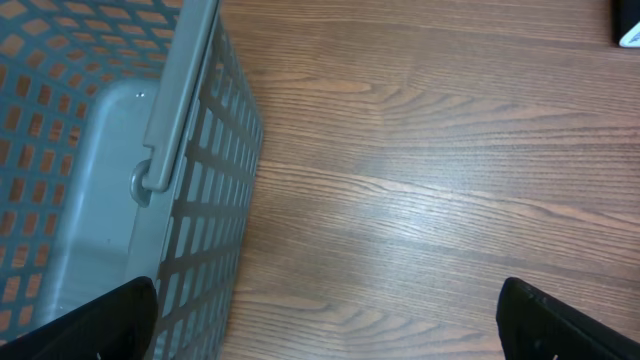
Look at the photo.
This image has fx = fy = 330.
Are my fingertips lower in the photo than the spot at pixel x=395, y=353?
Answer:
no
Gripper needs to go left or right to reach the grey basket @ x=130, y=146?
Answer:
left
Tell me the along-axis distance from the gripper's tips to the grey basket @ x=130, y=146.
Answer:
34.4 centimeters
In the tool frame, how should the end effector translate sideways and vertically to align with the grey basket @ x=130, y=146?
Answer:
left 26.1 centimeters; down 7.9 centimeters
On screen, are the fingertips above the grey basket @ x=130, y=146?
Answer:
no
